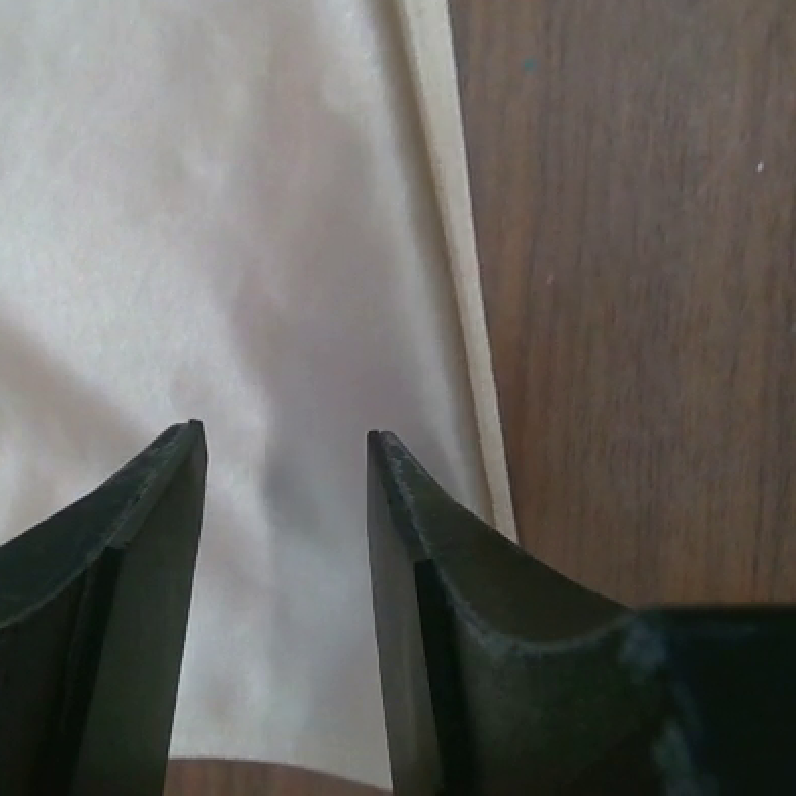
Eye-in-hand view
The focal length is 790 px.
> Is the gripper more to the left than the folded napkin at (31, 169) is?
No
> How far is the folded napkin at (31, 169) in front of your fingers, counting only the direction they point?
The folded napkin at (31, 169): 3.1 inches.
